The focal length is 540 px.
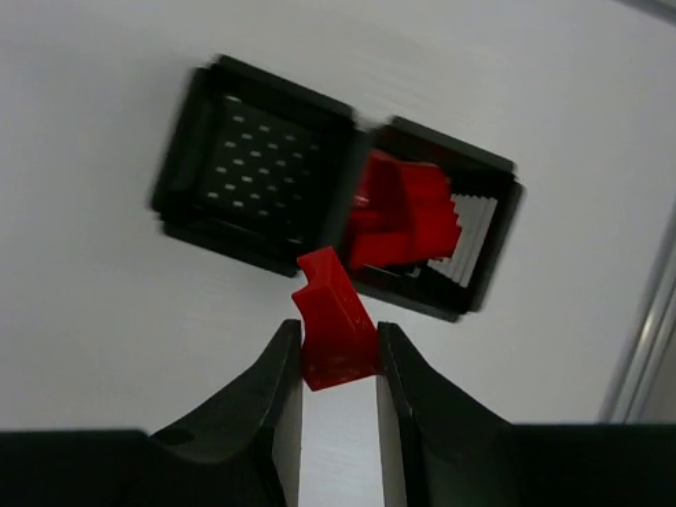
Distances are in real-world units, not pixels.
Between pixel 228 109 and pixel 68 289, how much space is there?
15.6cm

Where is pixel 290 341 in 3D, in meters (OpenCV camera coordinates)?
(-0.011, 0.020, 0.122)

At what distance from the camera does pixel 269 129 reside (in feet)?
1.158

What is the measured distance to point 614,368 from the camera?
16.13 inches

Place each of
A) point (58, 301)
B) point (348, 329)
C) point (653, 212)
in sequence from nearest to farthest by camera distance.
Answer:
point (348, 329)
point (58, 301)
point (653, 212)

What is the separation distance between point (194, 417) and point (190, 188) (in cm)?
25.7

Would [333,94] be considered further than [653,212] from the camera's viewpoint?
No

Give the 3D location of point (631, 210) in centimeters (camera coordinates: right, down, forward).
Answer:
(21.7, -3.1, 39.2)

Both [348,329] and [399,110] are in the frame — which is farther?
[399,110]

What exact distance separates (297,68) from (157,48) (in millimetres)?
88

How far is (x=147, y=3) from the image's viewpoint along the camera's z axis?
13.12 inches

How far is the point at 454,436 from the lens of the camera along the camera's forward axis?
70 mm

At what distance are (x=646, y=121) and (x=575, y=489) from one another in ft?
1.389

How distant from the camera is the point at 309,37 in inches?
13.67

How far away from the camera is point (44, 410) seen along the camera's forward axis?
1.188 ft

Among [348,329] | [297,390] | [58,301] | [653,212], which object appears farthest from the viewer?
[653,212]

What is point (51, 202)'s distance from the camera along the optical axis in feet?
1.128

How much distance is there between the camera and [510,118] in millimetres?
370

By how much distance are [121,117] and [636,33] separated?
1.166 ft

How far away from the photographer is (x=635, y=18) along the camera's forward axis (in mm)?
371

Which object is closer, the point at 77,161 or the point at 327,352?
the point at 327,352

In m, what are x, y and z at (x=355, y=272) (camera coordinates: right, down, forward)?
(0.009, 0.010, 0.290)

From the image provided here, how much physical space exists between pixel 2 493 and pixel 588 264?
1.365 feet
